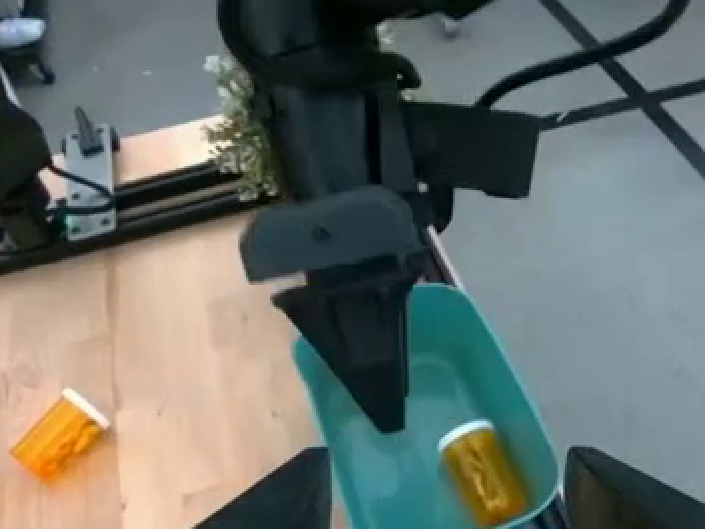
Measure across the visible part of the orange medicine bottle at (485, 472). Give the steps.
Actual size: about 4.2 cm
Opposite edges: (458, 487), (509, 460)
Size in the image = sqrt((509 - 458)^2 + (487 - 460)^2) = 58 px
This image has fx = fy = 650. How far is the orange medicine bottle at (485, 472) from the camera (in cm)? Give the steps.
Distance from the camera = focal length * actual size / size in the image = 650 * 4.2 / 58 = 47.1 cm
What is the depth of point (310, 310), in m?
0.244
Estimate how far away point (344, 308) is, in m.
0.251
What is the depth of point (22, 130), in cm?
55.8
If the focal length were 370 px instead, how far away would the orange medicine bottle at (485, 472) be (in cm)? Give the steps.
Distance from the camera = focal length * actual size / size in the image = 370 * 4.2 / 58 = 26.8 cm
